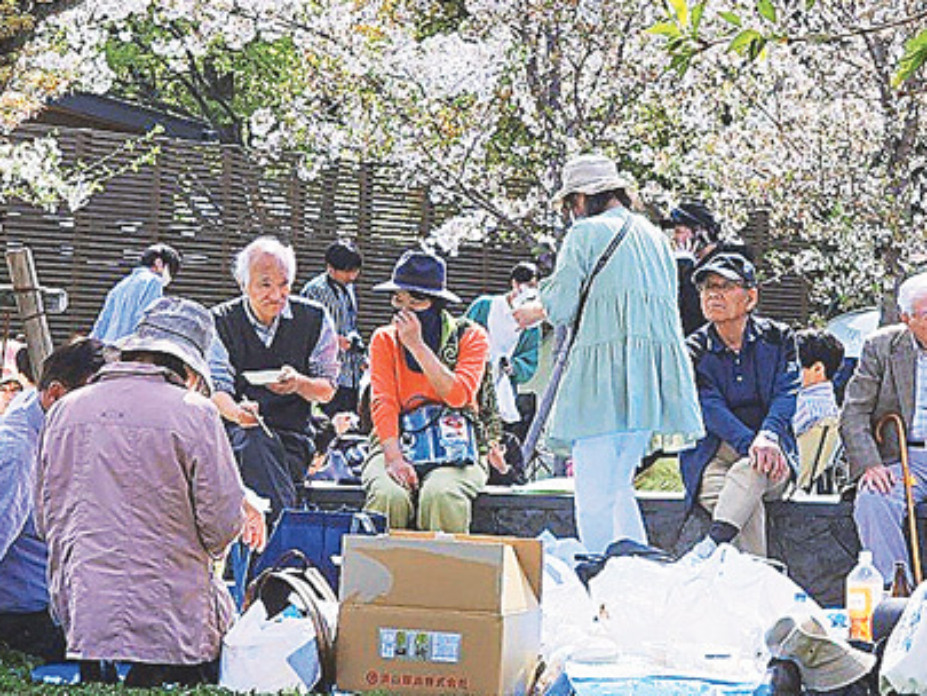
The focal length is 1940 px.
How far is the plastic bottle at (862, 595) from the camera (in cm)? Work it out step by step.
Endpoints: (865, 549), (865, 642)
Physical size ~ 33.6 cm
Apparent size = 642 - 549 = 93 px
Depth = focal length * physical size / apparent size = 1940 * 33.6 / 93 = 700.9 cm
